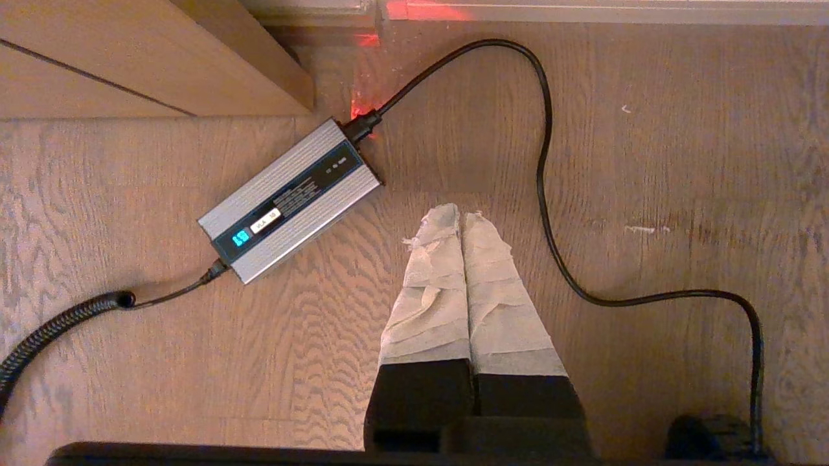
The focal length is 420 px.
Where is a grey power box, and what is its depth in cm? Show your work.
Position in the image: (303, 191)
Edges: (220, 256), (357, 150)
Size in the image = √((357 − 220)² + (256 − 150)²) = 173 px
Actual size ≈ 21.2 cm
Distance = focal length × actual size / size in the image = 420 × 21.2 / 173 = 51.5 cm
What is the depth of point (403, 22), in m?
0.539
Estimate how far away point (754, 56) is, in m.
0.529
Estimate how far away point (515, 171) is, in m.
0.549
